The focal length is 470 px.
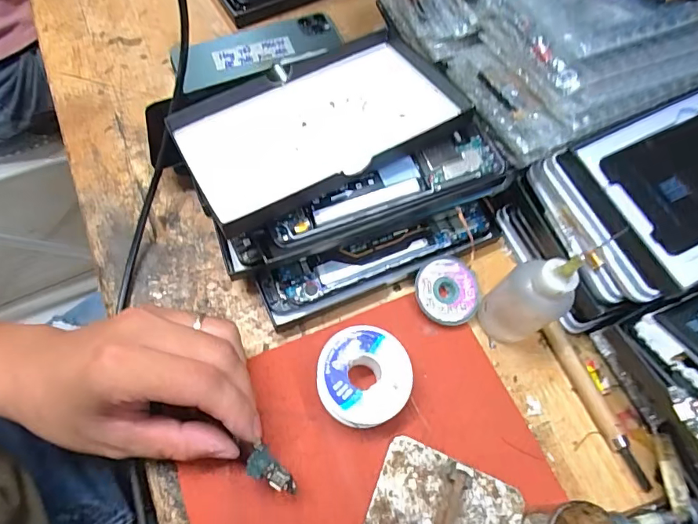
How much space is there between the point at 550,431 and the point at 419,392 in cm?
8.3

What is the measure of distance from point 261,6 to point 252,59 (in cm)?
6.1

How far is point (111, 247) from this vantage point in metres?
0.338

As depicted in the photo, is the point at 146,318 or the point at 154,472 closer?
the point at 146,318

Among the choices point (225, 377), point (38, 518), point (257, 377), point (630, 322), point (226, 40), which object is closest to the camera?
point (225, 377)

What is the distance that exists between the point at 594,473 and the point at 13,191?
1205 millimetres

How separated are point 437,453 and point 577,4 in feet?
0.884

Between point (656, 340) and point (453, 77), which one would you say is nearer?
point (656, 340)

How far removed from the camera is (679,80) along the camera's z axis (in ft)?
0.931

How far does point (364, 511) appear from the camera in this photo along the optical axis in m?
0.281

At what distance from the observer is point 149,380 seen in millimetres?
231

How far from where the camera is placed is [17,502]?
34.7 centimetres

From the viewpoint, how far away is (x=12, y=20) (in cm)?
56.4

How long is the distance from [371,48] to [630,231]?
0.210 m

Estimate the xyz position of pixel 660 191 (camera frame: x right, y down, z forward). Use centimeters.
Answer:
(17.9, -4.2, 28.2)

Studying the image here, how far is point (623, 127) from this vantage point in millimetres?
287

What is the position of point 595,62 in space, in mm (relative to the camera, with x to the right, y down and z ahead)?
(131, -108, 252)

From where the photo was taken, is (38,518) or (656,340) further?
(38,518)

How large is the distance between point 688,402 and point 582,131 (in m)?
0.150

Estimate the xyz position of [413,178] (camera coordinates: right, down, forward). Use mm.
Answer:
(41, -55, 302)

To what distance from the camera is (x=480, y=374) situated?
0.317 meters

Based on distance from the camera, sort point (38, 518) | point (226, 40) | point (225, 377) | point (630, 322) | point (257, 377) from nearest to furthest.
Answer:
point (225, 377), point (630, 322), point (257, 377), point (38, 518), point (226, 40)

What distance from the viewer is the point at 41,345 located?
0.862ft
